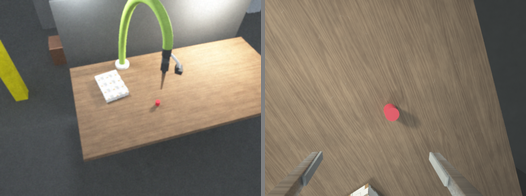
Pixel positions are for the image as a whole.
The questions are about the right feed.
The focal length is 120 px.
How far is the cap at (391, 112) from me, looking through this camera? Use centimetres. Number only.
21.9
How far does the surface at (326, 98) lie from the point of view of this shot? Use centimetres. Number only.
21.8
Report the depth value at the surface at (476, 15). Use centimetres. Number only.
24.4
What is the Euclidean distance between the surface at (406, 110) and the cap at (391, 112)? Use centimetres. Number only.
4.7
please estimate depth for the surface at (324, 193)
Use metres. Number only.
0.258
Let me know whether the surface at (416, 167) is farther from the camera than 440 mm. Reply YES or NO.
NO
